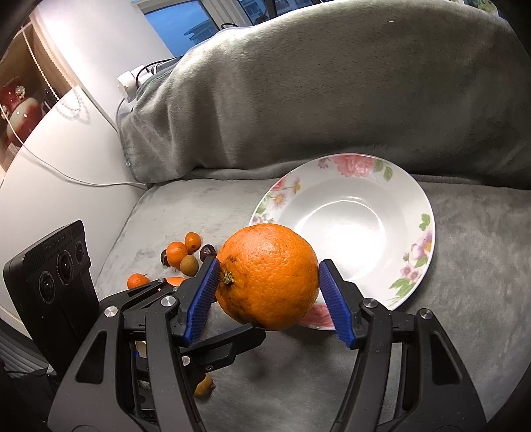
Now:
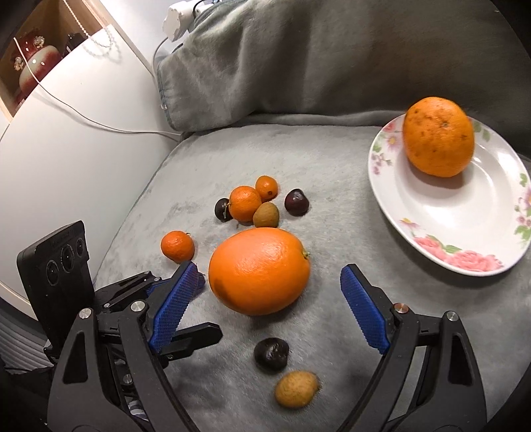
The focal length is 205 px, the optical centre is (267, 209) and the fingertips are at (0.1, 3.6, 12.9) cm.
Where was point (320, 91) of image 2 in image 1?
[235, 151]
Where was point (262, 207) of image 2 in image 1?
[184, 259]
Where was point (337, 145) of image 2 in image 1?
[246, 202]
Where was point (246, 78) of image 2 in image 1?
[178, 147]
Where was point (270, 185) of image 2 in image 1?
[193, 240]
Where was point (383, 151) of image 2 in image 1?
[266, 211]
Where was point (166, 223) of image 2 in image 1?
[134, 265]
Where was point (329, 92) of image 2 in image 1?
[242, 152]
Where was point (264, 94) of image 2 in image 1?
[197, 155]
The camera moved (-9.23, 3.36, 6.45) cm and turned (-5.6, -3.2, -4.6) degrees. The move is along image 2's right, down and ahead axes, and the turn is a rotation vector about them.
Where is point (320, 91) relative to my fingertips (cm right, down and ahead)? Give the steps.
In image 1: (235, 151)
Lens distortion: too large to triangulate
Estimated depth ≈ 22.7 cm
Right of the camera ≈ 6.9 cm
Down from the camera ≈ -15.3 cm
Offset = (right, down, depth) - fingertips = (6.9, -15.3, 22.7) - (0.1, 3.6, 12.9) = (6.8, -18.9, 9.8) cm
Between the fingers? no
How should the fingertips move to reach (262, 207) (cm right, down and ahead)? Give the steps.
In image 1: (184, 259)
Lens distortion: too large to triangulate
Estimated depth ≈ 19.1 cm
Right of the camera = (x - centre x) · depth / focal length = (262 - 267) · 19.1 / 205 = -0.5 cm
Down from the camera = (y - centre y) · depth / focal length = (207 - 209) · 19.1 / 205 = -0.2 cm
Offset = (right, down, depth) - fingertips = (-0.5, -0.2, 19.1) - (0.1, 3.6, 12.9) = (-0.6, -3.8, 6.2) cm
Between the fingers? no
